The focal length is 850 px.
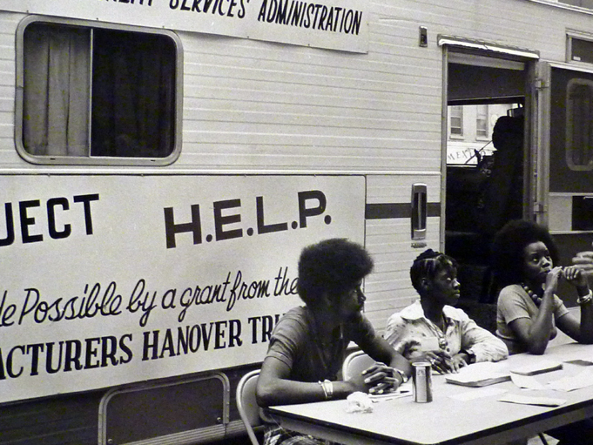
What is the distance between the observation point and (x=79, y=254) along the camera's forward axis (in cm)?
373

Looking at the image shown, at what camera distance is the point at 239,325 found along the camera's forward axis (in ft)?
13.9

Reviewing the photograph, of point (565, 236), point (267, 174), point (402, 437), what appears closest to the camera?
point (402, 437)

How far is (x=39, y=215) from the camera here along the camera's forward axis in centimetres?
363

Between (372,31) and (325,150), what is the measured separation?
0.76m

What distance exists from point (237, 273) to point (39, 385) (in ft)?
3.51

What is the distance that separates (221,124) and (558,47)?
2948 mm

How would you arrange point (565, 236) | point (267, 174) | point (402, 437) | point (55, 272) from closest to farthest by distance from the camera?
1. point (402, 437)
2. point (55, 272)
3. point (267, 174)
4. point (565, 236)

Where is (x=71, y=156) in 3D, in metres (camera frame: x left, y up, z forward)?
(0.98, 0.29, 3.78)

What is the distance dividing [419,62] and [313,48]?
801mm

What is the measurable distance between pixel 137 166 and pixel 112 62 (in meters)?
0.49

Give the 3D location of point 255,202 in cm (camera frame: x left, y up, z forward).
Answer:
(20, 10, 429)

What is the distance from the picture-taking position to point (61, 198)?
12.1 feet

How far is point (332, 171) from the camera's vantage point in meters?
4.59

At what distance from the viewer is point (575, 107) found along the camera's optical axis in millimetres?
6089

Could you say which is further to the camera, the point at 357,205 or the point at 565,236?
the point at 565,236

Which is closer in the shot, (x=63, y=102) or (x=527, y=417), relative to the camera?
(x=527, y=417)

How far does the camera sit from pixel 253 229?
4.27m

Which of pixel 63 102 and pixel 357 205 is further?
pixel 357 205

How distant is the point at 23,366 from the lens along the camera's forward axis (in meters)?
3.61

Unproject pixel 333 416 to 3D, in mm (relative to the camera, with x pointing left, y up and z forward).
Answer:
(-131, -678, 2975)

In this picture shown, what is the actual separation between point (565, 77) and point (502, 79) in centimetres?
88

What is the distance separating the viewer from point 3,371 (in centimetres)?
355
